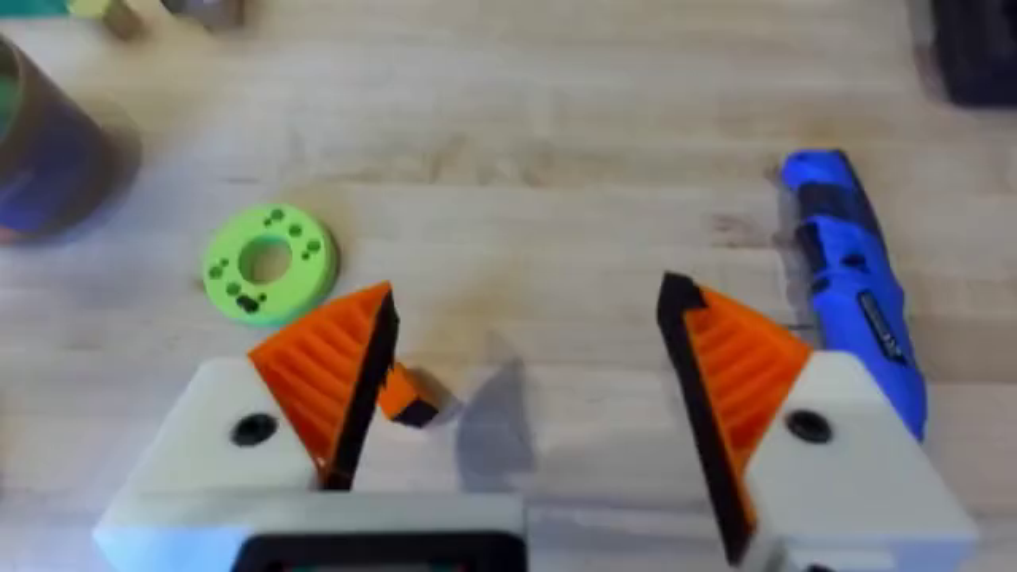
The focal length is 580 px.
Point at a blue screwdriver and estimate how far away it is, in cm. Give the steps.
Position in the image: (850, 286)
Edge pixels: (812, 308), (900, 286)
Apparent size = √((900 - 812)² + (308 - 286)²) = 91 px
Actual size ≈ 5.8 cm
Depth = focal length × actual size / apparent size = 580 × 5.8 / 91 = 37.0 cm
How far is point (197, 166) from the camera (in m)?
0.453
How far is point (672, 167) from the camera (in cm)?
44.6
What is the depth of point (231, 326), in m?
0.411
